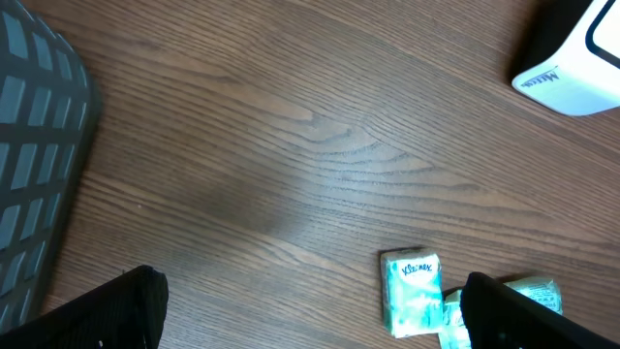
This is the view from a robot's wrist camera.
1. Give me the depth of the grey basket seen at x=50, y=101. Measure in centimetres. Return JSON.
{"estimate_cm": 18.4}
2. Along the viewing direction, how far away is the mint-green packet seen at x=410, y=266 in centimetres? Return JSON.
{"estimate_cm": 28.5}
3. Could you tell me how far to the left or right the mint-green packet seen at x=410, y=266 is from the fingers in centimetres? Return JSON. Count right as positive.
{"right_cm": 9.0}
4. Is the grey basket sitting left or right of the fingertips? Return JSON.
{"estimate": "left"}
